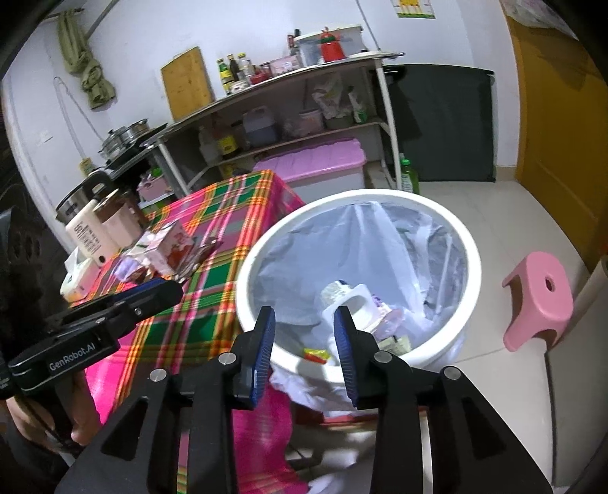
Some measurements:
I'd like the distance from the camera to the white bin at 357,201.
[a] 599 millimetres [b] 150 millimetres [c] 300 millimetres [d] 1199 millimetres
[c]

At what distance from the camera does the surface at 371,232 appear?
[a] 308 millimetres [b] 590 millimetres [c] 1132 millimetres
[a]

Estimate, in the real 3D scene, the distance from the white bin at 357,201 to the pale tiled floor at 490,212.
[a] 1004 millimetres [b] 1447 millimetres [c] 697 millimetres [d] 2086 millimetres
[a]

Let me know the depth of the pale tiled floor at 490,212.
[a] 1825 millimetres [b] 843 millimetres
[b]

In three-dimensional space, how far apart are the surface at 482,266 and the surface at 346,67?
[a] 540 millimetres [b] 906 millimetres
[b]

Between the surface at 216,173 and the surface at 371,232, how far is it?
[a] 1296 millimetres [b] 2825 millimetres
[a]

